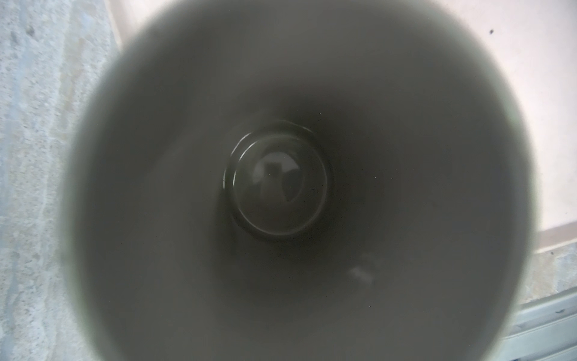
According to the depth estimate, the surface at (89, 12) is 0.131m from the camera.
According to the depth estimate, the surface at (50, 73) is 0.133m from the camera.
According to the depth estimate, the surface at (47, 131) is 0.136m from the camera.
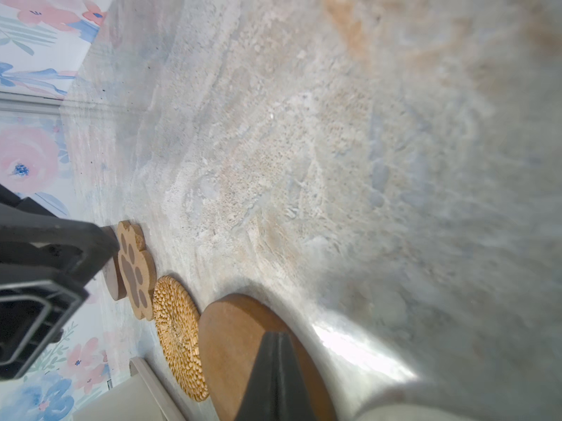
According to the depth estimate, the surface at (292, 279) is 0.113m from the camera.
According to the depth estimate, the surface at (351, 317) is 0.094m from the camera.
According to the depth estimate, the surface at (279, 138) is 0.106m from the camera.
